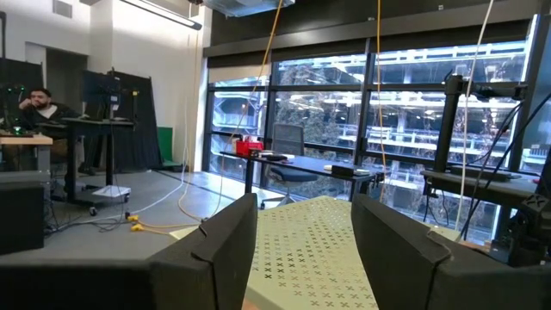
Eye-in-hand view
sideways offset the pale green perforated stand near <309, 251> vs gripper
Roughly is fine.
2 centimetres right.

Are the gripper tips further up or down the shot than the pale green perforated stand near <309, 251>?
Up.

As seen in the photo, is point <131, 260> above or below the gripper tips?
Below.

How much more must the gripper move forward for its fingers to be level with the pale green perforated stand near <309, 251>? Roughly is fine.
Approximately 15 centimetres.

